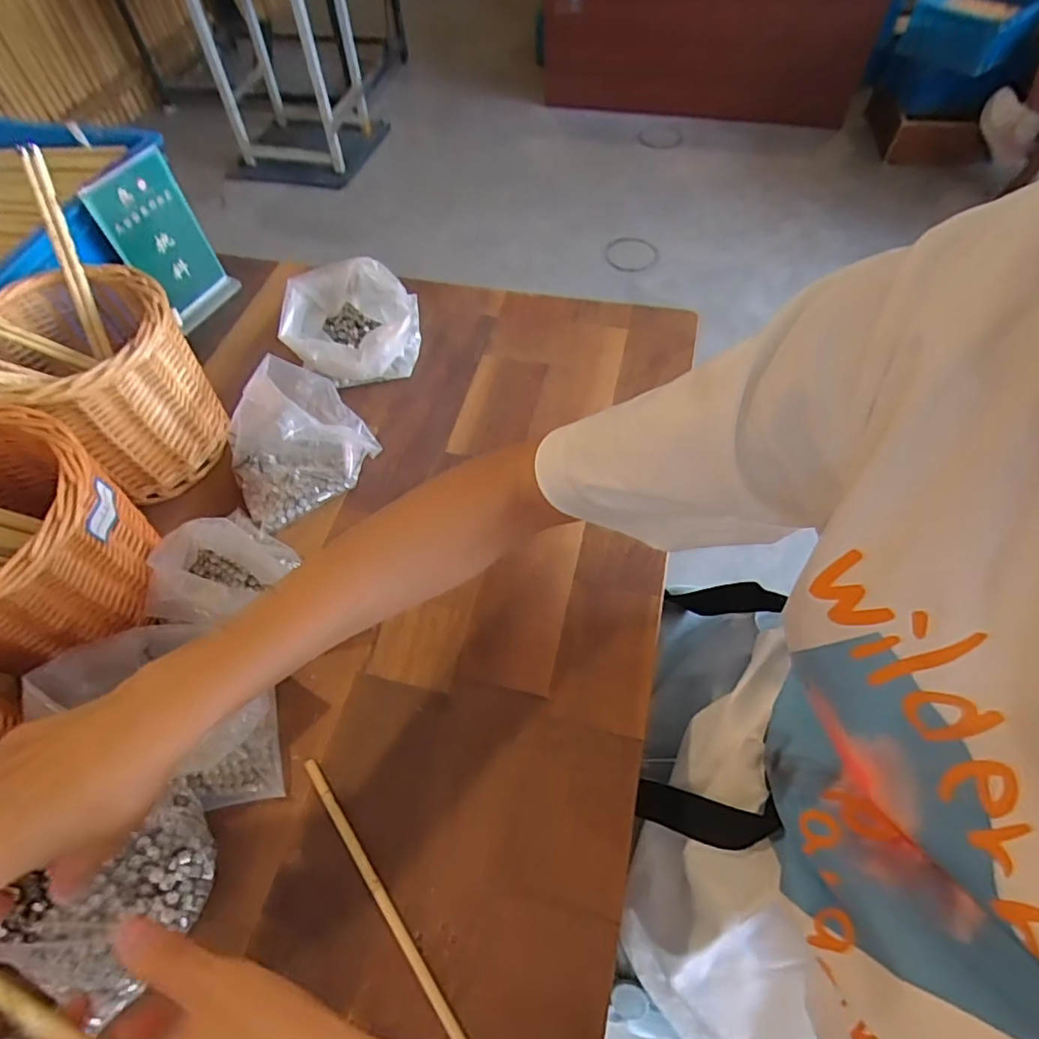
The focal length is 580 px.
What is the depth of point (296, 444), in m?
0.497
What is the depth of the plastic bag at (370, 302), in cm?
60.0
